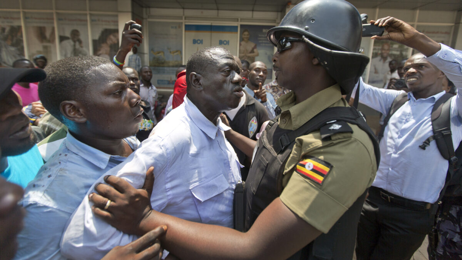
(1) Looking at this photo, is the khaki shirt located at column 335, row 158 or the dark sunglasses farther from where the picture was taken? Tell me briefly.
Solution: The dark sunglasses.
